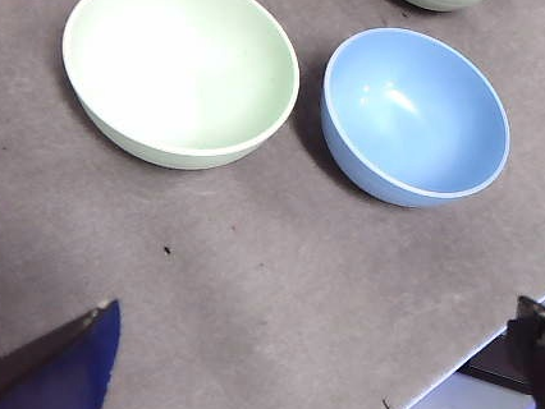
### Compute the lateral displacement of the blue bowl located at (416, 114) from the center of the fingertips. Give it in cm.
About 7.7 cm to the right, I think.

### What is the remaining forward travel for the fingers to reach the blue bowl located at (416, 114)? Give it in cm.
33.4 cm forward.

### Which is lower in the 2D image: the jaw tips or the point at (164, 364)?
The point at (164, 364) is lower in the 2D image.

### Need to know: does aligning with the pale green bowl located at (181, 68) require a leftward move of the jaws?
Yes

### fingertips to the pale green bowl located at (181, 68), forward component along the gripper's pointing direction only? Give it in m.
Estimated 0.293 m.

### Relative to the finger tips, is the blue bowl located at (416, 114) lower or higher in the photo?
In the photo, the blue bowl located at (416, 114) appears higher than the finger tips.

